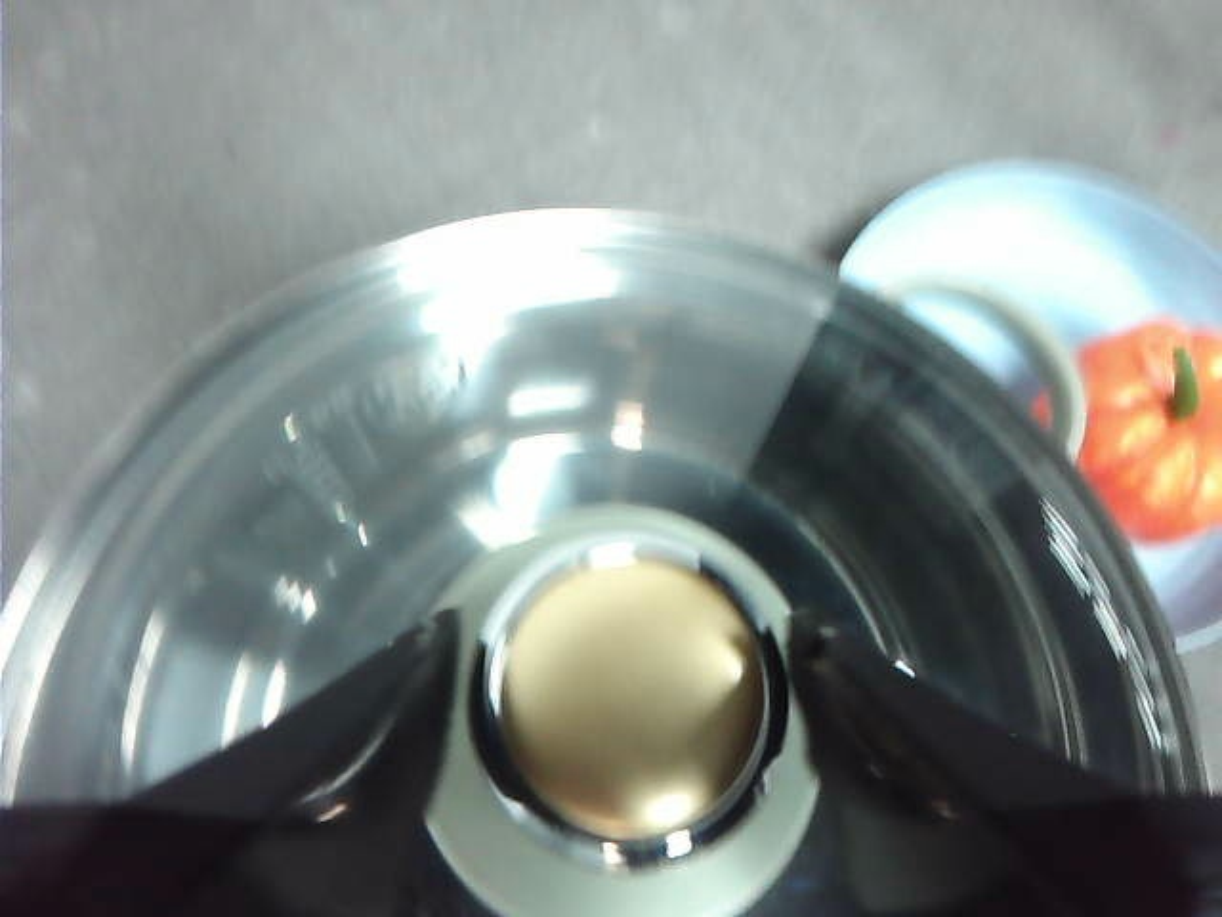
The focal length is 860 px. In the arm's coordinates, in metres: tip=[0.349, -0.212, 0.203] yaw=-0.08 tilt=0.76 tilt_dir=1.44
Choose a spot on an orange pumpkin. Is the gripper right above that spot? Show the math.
Orange pumpkin: pixel (1152, 447)
Where the gripper would land: (624, 635)
Error right in the picture ≈ 0.197 m
Error up in the picture ≈ 0.099 m
Picture right, in the arm's axes = (cos(yaw), sin(yaw)) = (cos(-0.08), sin(-0.08)) = (0.997, -0.080)
Picture up, in the arm's axes = (-sin(yaw), cos(yaw)) = (0.080, 0.997)
Move = error right × picture right + error up × picture up = 0.197 × (0.997, -0.080) + 0.099 × (0.080, 0.997) = (0.204, 0.083) m
Target = tip + move = (0.349, -0.212) + (0.204, 0.083) = (0.553, -0.129) m
Distance to move = √(0.204² + 0.083²) = 0.220 m
Lined up (within 0.02 m)? 0.220 ≥ 0.02, so no
